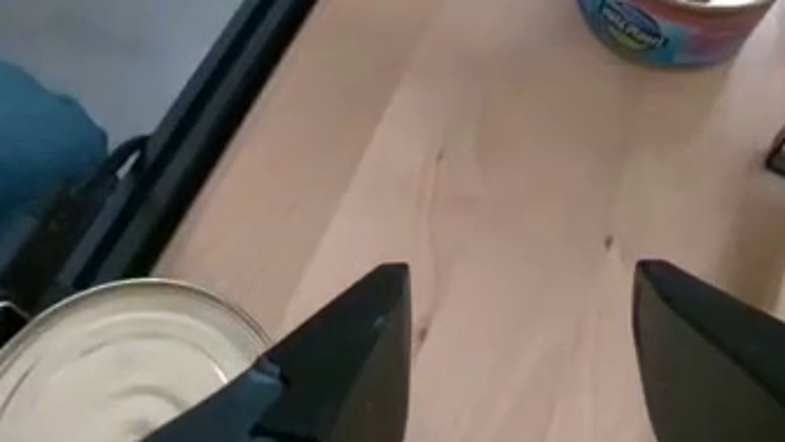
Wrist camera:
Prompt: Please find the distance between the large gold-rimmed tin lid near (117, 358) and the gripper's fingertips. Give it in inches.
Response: 5.5 inches

